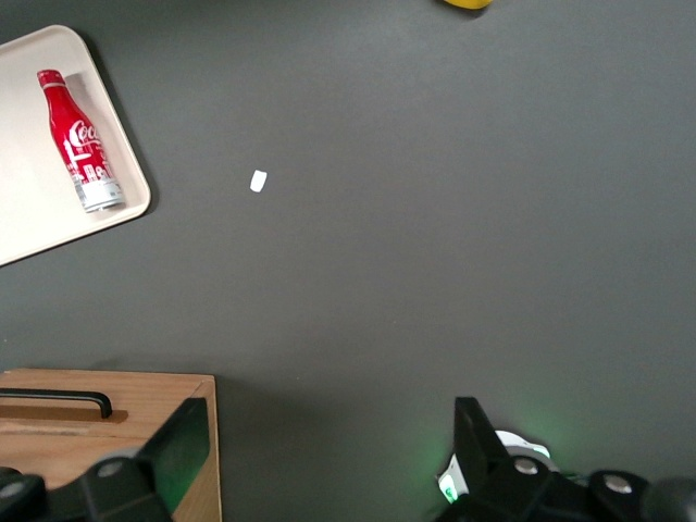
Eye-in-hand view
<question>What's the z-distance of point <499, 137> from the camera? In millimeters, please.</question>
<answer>595</answer>
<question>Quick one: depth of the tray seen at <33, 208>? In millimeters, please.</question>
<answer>616</answer>
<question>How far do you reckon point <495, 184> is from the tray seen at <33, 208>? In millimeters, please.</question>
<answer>683</answer>
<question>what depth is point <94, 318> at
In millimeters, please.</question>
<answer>651</answer>
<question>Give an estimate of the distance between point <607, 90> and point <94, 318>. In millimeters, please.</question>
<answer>833</answer>
